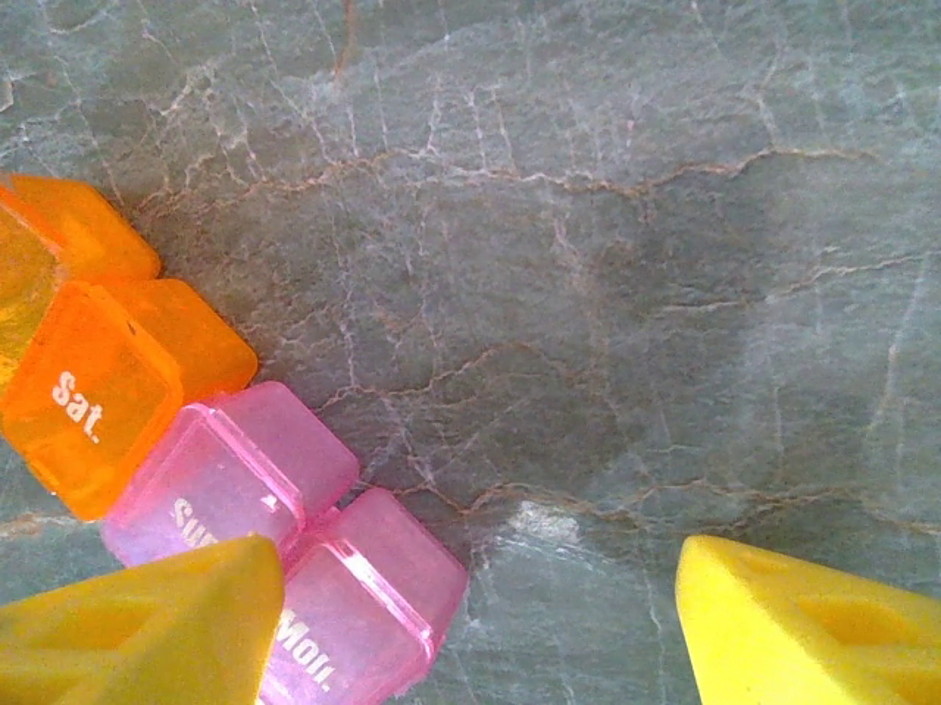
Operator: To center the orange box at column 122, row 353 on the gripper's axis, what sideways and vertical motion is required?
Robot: In the end effector's frame, pointing the fingers straight at the orange box at column 122, row 353 calls for a shift of 5.9 cm left and 3.0 cm up.
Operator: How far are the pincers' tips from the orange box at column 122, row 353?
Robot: The orange box at column 122, row 353 lies roughly 6.9 cm from the fingertips.
